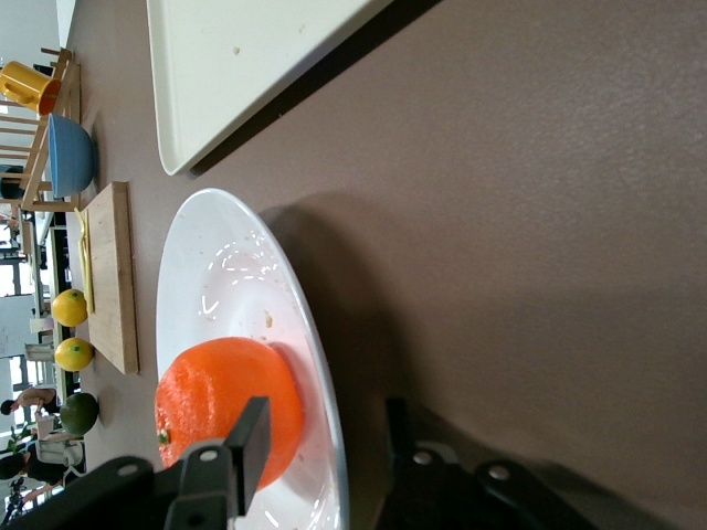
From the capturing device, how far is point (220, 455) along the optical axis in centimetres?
11.7

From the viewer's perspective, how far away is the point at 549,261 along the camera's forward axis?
0.113m

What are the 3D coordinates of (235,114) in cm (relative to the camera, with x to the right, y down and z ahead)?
(-6.5, -8.3, 23.1)

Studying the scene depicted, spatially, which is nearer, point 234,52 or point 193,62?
point 234,52

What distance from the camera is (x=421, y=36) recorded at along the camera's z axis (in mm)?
143

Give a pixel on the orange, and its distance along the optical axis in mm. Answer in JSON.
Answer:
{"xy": [214, 398], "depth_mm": 174}

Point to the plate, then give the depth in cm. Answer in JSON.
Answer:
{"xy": [221, 275], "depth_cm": 25.2}

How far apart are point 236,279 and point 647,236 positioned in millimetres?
200

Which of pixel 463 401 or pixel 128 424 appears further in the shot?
pixel 128 424

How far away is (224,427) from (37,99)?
887mm

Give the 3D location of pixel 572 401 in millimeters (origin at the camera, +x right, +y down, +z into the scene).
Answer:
(56, 35, 110)

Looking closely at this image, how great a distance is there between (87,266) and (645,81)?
80.6 cm

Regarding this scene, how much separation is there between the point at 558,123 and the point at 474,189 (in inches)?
1.17

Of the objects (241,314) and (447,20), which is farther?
(241,314)

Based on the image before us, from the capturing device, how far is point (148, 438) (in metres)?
0.511

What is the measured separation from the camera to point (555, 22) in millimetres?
109

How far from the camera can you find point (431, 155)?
0.143m

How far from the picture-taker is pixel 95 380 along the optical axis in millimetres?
867

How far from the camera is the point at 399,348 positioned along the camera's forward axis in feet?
0.525
